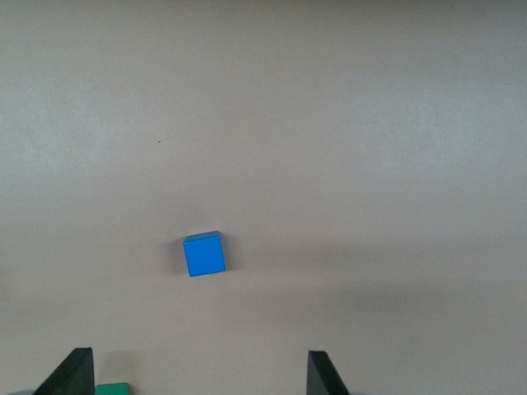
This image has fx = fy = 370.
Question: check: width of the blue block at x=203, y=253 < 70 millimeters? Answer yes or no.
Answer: yes

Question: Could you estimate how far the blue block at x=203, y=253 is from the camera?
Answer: 491 millimeters, roughly.

